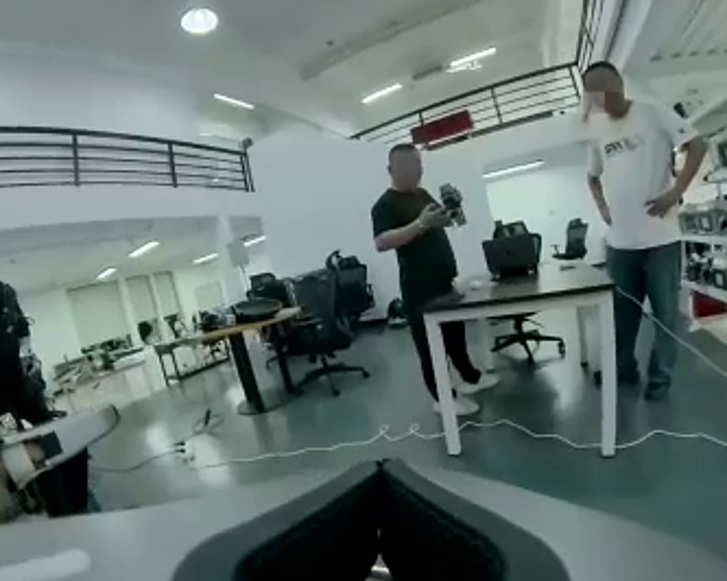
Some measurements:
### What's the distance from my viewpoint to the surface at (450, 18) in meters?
5.78

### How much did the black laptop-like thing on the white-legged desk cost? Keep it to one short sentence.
I can't tell its price from a photo.

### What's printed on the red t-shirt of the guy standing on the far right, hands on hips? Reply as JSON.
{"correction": "the t-shirt is white, not red", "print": "small dark lettering on the chest, not legible"}

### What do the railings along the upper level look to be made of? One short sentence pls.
They look like dark painted metal bars.

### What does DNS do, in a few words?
Translates domain names to IP addresses

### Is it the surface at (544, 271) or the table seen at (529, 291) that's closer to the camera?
table seen at (529, 291)

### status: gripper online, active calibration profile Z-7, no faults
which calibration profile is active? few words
Profile Z-7

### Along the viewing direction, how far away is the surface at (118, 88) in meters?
4.39

